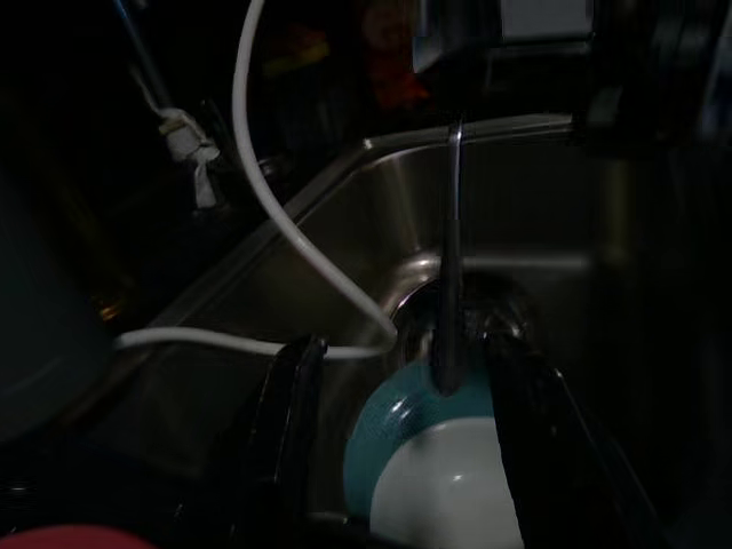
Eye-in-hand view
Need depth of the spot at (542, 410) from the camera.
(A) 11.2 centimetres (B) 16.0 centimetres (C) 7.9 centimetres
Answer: C
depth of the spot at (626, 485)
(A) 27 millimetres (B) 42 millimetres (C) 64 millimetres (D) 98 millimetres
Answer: C
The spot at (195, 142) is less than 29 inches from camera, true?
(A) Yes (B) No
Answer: A
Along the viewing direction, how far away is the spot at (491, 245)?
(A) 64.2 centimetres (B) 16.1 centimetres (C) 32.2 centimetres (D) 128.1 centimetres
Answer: A
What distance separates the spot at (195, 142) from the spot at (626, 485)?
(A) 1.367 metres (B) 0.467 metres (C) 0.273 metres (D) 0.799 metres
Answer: B
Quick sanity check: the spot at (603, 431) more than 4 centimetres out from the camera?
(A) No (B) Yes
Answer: B
